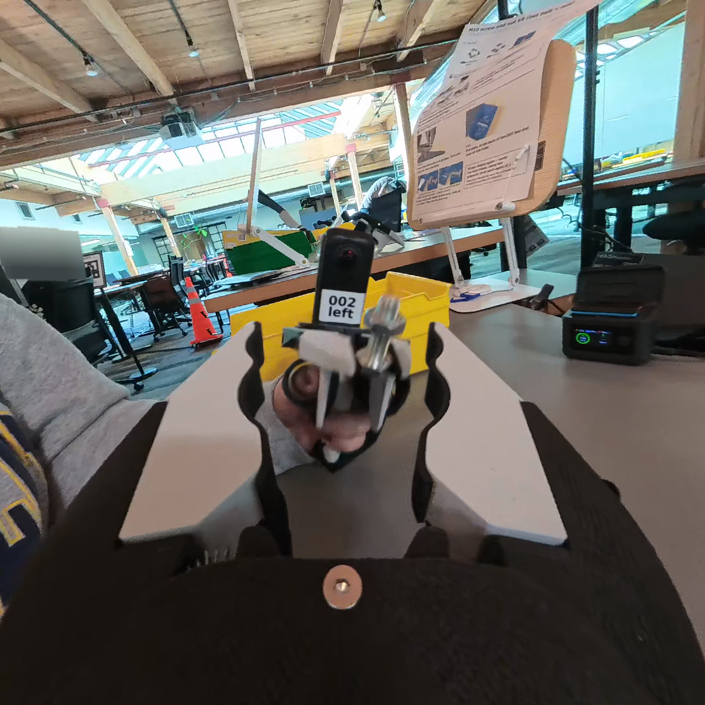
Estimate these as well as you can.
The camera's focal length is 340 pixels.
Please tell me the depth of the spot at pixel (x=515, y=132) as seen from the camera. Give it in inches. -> 21.7 in
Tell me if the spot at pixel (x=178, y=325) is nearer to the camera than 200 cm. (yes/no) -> no
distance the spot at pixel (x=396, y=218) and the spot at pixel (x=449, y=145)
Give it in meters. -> 1.839 m
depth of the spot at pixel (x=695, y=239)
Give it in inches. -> 73.1 in
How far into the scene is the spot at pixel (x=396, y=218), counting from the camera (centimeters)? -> 241.3 cm
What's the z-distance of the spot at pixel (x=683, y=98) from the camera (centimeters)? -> 204.7 cm
